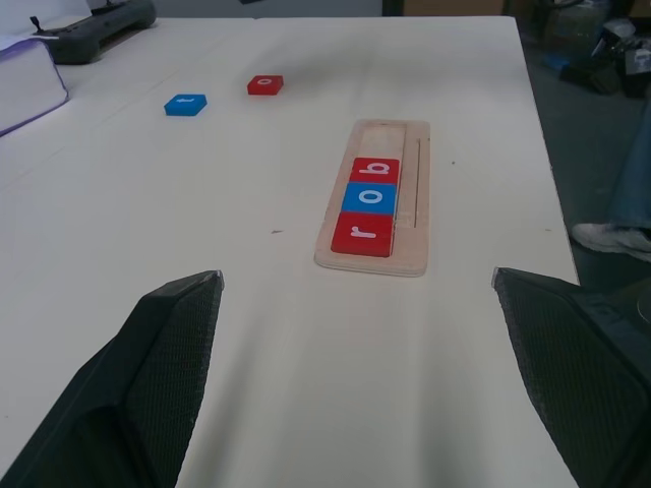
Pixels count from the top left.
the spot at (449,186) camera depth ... 300 millimetres
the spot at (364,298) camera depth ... 226 millimetres
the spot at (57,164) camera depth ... 375 millimetres
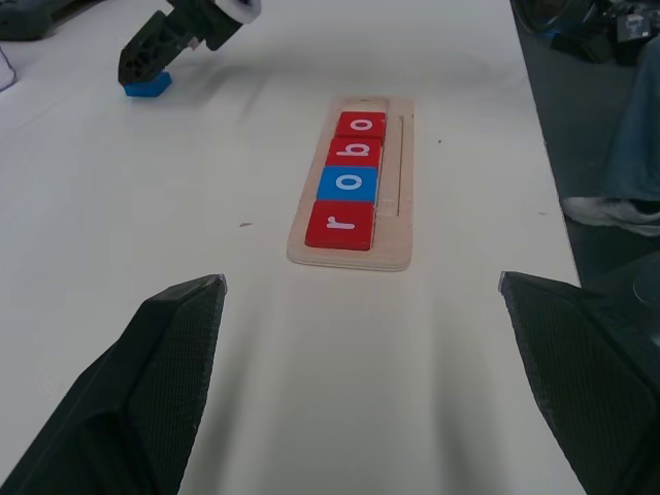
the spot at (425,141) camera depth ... 306 millimetres
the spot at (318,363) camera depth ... 183 millimetres
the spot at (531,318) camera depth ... 89 millimetres
